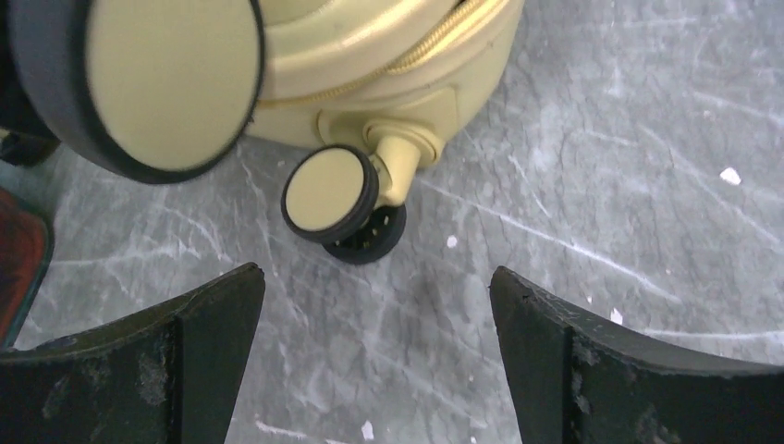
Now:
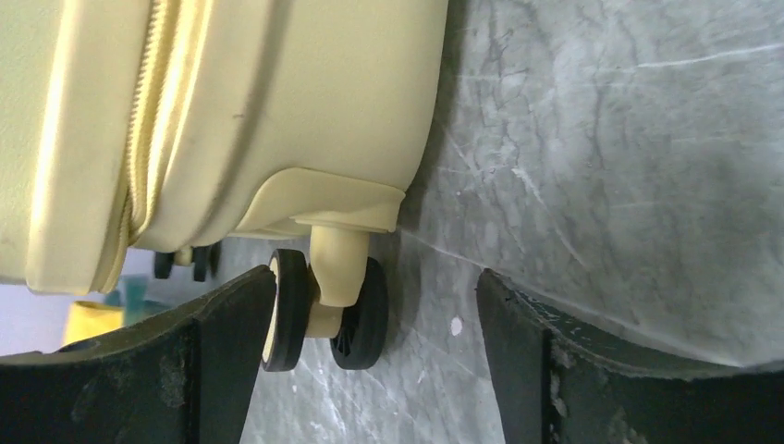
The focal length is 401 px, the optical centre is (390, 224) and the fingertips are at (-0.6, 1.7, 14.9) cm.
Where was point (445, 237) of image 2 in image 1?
[448, 184]
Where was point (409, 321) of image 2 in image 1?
[404, 236]
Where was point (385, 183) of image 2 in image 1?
[458, 128]
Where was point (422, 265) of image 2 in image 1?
[424, 198]
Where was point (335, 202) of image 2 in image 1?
[437, 125]
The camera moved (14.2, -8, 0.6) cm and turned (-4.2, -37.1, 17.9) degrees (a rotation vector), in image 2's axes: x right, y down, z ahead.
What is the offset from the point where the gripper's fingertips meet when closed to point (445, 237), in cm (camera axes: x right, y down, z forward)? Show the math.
Same point in image 1: (448, 184)
Lens distortion: small
Without the rotation = (448, 184) rotated by (4.2, 37.1, -17.9) degrees = (761, 57)
Disparity in x = 761 - 445 = 316 px
Pixels from centre = 761 - 390 = 371 px
Depth = (focal length * move right - pixels from centre * move ahead) / disparity = (401 * 14.2 - 371 * 0.6) / 316 = (5694.2 - 222.6) / 316 = 5471.6 / 316 = 17.3 cm
Right of the camera = (x - centre x) * depth / focal length = (445 - 390) * 17.3 / 401 = 2.4 cm
Down from the camera = (y - centre y) * depth / focal length = (237 - 224) * 17.3 / 401 = 0.6 cm
Offset = (right, down, depth) - fingertips = (2.4, 0.6, 17.3) - (-0.6, 1.7, 14.9) = (3.0, -1.1, 2.4) cm
If I closed now, would that point be between the fingertips? no
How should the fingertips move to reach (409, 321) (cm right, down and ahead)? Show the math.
Same point in image 1: (404, 236)
Lens distortion: small
Without the rotation = (404, 236) rotated by (4.2, 37.1, -17.9) degrees = (709, 149)
Disparity in x = 709 - 409 = 300 px
Pixels from centre = 709 - 390 = 319 px
Depth = (focal length * move right - pixels from centre * move ahead) / disparity = (401 * 14.2 - 319 * 0.6) / 300 = (5694.2 - 191.4) / 300 = 5502.8 / 300 = 18.3 cm
Right of the camera = (x - centre x) * depth / focal length = (409 - 390) * 18.3 / 401 = 0.9 cm
Down from the camera = (y - centre y) * depth / focal length = (321 - 224) * 18.3 / 401 = 4.4 cm
Offset = (right, down, depth) - fingertips = (0.9, 4.4, 18.3) - (-0.6, 1.7, 14.9) = (1.5, 2.7, 3.4) cm
If I closed now, would that point be between the fingertips? no
